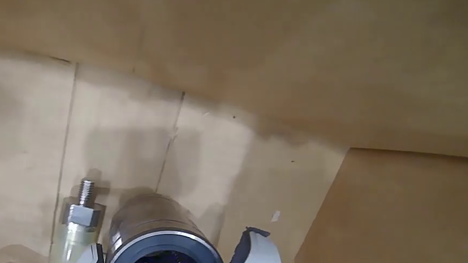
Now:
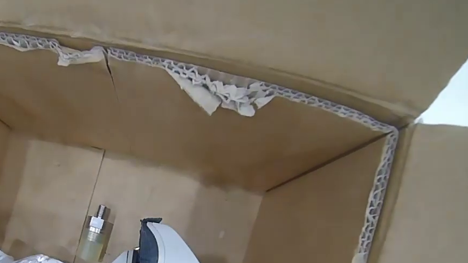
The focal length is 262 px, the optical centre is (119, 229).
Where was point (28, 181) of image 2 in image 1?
out of view
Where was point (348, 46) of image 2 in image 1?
out of view
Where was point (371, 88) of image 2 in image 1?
out of view
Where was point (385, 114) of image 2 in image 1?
out of view
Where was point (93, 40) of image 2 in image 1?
out of view
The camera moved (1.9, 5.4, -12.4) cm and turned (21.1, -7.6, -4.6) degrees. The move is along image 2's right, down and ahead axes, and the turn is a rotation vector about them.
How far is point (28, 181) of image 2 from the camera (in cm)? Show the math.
Match in image 1: out of view, so can't triangulate
Depth: about 30.8 cm
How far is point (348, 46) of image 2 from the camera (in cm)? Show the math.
Match in image 1: out of view, so can't triangulate
Depth: about 9.4 cm
